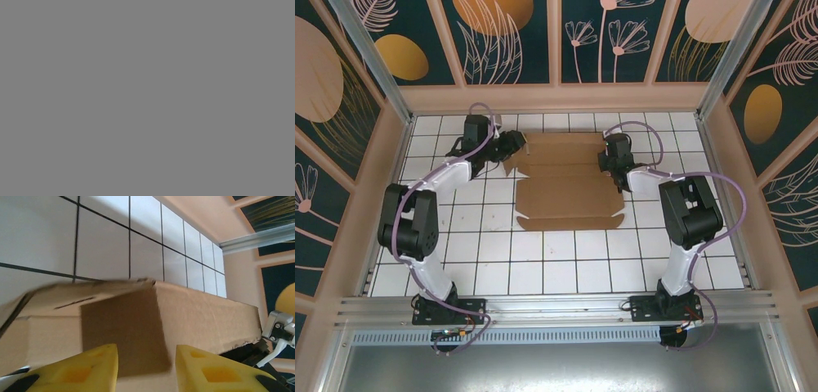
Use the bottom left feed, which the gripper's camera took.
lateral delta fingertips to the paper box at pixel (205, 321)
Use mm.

Looks like 45 millimetres to the right.

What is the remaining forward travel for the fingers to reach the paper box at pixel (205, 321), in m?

0.054 metres more.

